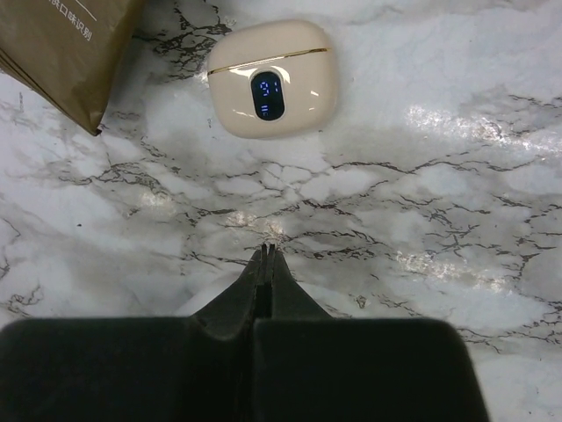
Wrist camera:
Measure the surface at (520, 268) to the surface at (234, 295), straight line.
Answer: The distance from the surface at (520, 268) to the surface at (234, 295) is 0.140 meters.
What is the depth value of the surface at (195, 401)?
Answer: From the lens, the surface at (195, 401) is about 0.040 meters away.
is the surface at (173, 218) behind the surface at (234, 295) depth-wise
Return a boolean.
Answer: true
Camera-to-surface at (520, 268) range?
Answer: The distance from the camera to the surface at (520, 268) is 0.159 meters.
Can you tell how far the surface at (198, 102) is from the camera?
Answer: The distance between the lens and the surface at (198, 102) is 0.167 meters.
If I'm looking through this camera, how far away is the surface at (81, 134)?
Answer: Looking through the camera, the surface at (81, 134) is about 0.184 meters away.
